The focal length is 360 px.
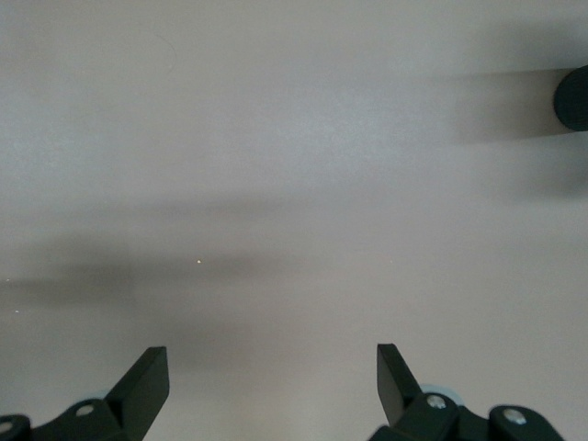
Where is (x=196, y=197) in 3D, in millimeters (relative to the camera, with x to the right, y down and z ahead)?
(-155, -37, 550)

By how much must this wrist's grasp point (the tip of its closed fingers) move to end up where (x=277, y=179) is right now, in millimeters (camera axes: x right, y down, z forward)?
(-19, -125, 384)

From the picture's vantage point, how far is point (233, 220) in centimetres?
55.6

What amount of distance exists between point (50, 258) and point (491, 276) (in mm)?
712

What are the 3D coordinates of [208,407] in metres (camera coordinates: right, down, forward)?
(-0.152, 0.320, 0.608)

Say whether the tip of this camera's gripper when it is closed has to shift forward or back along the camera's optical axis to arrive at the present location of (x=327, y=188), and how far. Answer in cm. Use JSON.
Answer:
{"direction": "forward", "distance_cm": 38.7}

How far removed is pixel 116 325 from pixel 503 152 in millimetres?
676

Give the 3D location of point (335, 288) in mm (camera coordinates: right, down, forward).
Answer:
(64, 107, 577)

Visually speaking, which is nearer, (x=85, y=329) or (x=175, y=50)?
(x=175, y=50)

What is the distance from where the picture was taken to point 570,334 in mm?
596

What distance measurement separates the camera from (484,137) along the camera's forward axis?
54.1 centimetres

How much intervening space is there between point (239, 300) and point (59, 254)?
29.5cm

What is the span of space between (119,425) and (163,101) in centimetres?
51.7

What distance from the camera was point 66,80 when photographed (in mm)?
518

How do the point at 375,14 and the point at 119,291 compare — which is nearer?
the point at 375,14

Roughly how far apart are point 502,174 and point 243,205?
0.41 metres

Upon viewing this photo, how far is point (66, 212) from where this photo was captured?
1.804 ft

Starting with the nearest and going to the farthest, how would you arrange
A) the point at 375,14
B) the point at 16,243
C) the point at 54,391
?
the point at 375,14, the point at 16,243, the point at 54,391

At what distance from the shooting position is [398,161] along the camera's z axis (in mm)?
545

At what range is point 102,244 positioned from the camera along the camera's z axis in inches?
22.02

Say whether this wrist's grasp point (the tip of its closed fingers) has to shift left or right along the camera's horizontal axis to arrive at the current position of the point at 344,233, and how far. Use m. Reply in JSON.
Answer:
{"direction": "right", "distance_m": 0.088}

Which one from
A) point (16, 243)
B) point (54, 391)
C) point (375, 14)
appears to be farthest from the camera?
point (54, 391)

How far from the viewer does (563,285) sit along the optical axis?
1.907ft

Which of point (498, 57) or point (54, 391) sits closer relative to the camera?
point (498, 57)

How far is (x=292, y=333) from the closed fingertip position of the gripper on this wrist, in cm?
44.2

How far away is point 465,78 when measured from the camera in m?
0.53

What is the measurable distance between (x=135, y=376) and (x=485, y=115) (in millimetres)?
577
